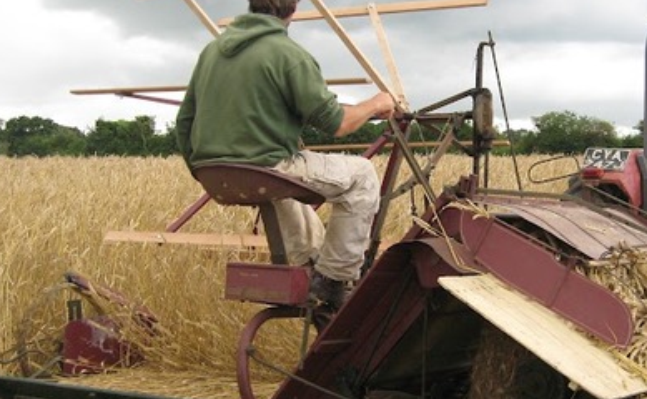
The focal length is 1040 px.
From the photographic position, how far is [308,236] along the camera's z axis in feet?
13.2

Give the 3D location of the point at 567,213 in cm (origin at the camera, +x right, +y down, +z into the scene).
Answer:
(88, 5, 372)

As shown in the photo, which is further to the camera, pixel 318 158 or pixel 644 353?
pixel 318 158

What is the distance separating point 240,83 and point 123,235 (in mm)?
1878

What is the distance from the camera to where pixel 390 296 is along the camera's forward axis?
11.7 ft

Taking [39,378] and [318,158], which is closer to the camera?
[318,158]

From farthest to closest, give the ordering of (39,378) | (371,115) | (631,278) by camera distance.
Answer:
(39,378) → (371,115) → (631,278)

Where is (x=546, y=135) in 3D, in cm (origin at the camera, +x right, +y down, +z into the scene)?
(185, -53, 856)

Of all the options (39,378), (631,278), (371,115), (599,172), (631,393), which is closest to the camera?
(631,393)

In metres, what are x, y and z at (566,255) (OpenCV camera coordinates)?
(0.76, 0.17, 3.22)

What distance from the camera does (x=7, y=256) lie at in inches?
219

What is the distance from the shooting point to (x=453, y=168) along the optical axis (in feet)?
42.7

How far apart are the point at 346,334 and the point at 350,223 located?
43 centimetres

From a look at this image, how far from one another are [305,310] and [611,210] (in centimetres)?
139

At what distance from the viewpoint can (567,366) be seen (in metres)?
2.80

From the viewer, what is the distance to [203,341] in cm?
528

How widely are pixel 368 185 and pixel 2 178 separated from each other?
597cm

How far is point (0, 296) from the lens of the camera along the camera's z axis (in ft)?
17.5

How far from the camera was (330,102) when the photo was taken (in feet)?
12.2

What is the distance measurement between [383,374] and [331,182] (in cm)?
74

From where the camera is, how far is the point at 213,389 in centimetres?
475

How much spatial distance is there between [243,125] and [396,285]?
0.79m

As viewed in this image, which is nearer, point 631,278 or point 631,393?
point 631,393
